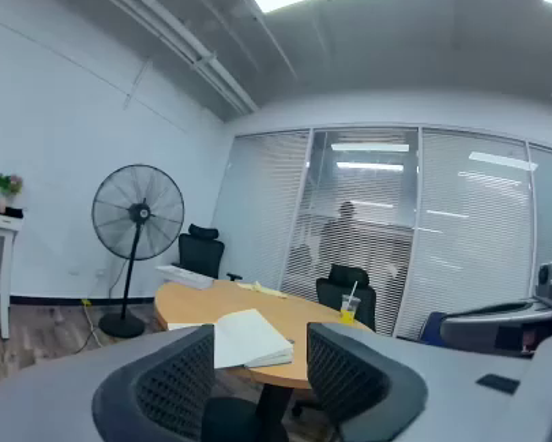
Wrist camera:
Estimate the distance between the camera and the surface at (x=356, y=113). Give it in cm. Round it. Write numbers in words.
Answer: One hundred ninety-three centimetres
Which object lies further away from the lens, the surface at (x=361, y=248) or the surface at (x=237, y=157)?
Answer: The surface at (x=237, y=157)
am i right that the surface at (x=288, y=145) is further from camera than the surface at (x=276, y=303)
True or false?
Answer: True
Find the depth of the surface at (x=207, y=197). Give it in cm. Round it. Write numbers in words.
Answer: Two hundred forty-six centimetres
Give me the depth of the surface at (x=180, y=199). Give it in cm. Round it. Write numbers in words.
Answer: One hundred fifty-seven centimetres
How distant is the surface at (x=361, y=248) from the surface at (x=288, y=145) (cm)? Round it. Write numbers in words.
Answer: One hundred thirty-four centimetres
